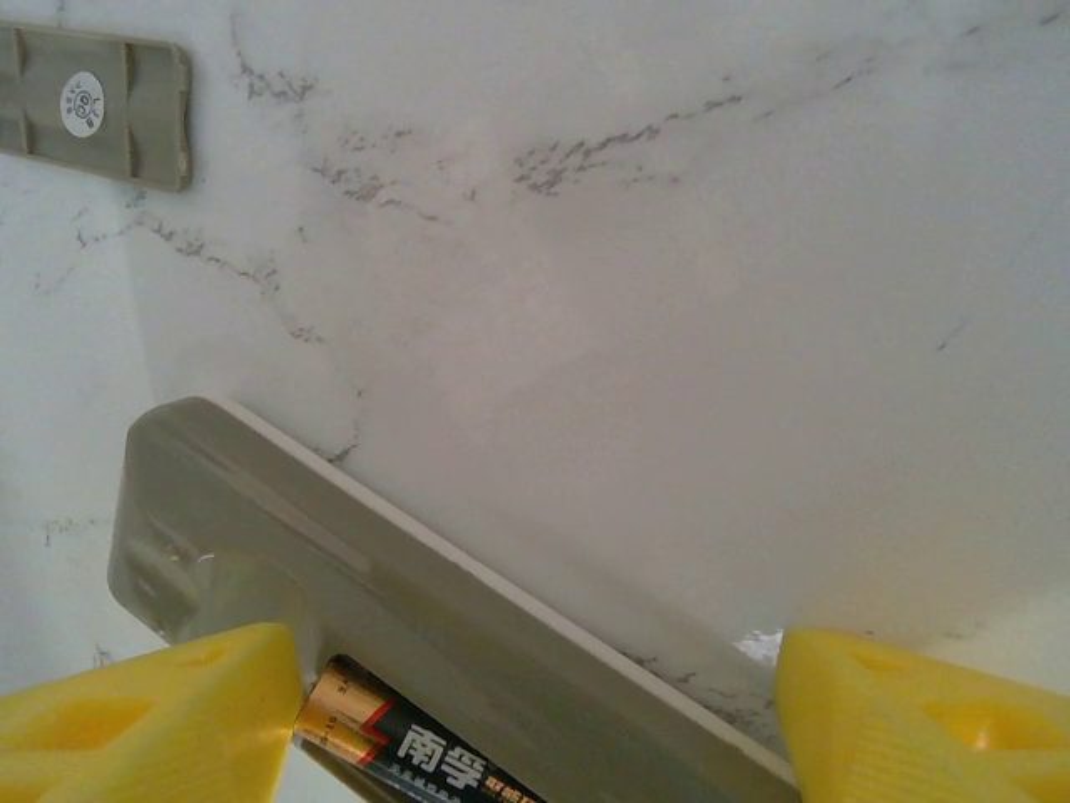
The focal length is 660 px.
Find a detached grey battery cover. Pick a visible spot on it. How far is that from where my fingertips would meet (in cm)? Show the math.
Where the fingertips would meet: at (538, 661), depth ≈ 9.3 cm
Detached grey battery cover: at (91, 101), depth ≈ 11.8 cm
Ahead = object depth - fingertip depth = 11.8 - 9.3 = 2.5 cm
Right of the fingertips ≈ -8.1 cm
Down from the fingertips ≈ -9.1 cm
Total distance = sqrt(ahead^2 + right^2 + down^2) = sqrt(2.5^2 + (-8.1)^2 + (-9.1)^2) = 12.4 cm
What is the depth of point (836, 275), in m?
0.078
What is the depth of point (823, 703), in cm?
7.9
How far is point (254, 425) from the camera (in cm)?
12.1
